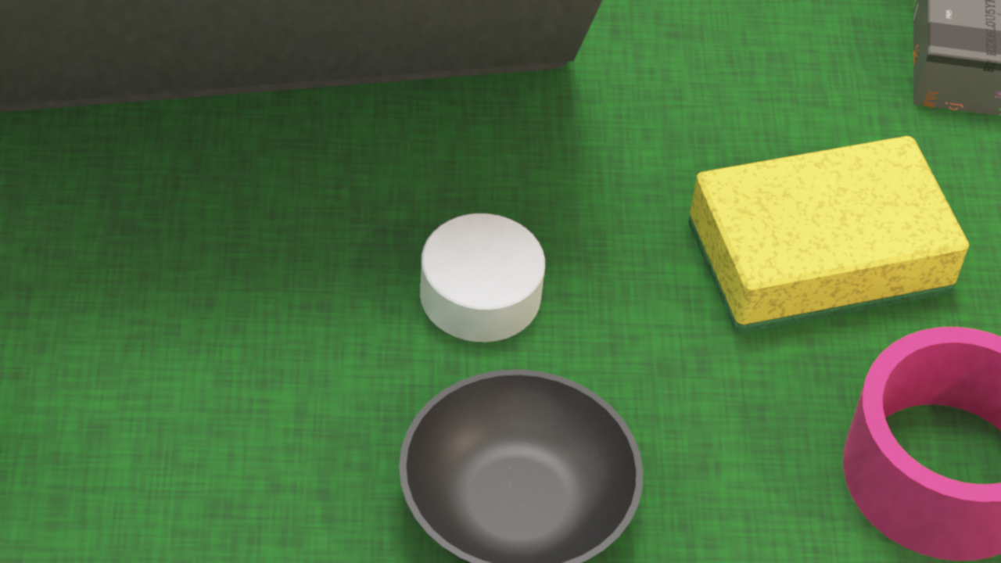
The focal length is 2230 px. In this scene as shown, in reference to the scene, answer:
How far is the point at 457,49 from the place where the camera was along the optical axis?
1.111 meters

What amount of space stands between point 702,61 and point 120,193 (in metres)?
0.311

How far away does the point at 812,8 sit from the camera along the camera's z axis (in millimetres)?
1197

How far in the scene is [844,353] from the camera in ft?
3.455

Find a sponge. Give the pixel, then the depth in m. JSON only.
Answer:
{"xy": [826, 234], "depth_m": 1.050}

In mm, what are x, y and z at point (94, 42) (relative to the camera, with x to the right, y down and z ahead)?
(-189, -111, 1037)

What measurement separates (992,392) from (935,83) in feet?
0.643

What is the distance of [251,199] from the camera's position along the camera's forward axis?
1090 mm

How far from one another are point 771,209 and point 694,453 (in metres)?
0.127

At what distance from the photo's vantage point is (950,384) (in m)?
1.025

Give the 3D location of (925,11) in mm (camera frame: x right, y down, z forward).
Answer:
(220, -140, 1156)

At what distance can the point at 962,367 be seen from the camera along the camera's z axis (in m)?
1.014

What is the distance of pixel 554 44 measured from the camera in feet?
3.683

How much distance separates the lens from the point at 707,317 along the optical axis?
41.78 inches

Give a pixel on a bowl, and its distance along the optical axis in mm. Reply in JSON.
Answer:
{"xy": [521, 469], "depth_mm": 996}

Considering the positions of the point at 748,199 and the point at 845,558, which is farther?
the point at 748,199

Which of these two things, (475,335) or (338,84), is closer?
(475,335)

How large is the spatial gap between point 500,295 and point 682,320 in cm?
9.3

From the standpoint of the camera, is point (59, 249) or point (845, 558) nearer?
point (845, 558)
